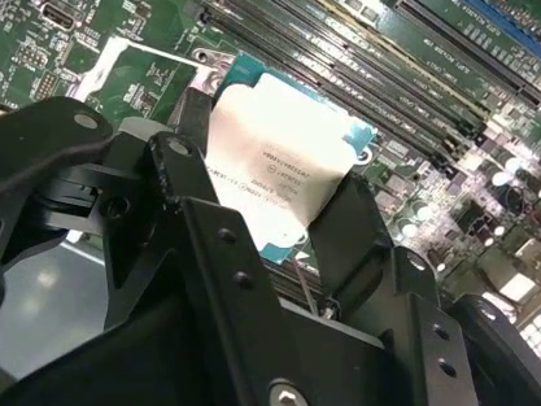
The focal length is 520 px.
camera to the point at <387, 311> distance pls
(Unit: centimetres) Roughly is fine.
around 11 cm
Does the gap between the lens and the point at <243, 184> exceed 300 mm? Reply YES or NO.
NO
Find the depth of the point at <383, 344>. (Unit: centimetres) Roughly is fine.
around 10 cm
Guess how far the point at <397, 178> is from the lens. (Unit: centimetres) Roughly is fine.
around 27 cm
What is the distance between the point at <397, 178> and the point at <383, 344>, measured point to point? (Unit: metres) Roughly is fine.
around 0.18 m
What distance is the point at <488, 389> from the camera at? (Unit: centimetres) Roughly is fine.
around 11 cm
